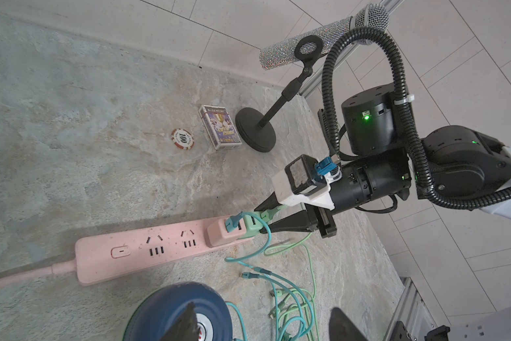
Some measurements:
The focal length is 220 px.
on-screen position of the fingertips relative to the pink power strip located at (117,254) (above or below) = below
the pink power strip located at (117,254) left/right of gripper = left
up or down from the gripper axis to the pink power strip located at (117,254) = down
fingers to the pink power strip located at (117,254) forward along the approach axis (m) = 0.12
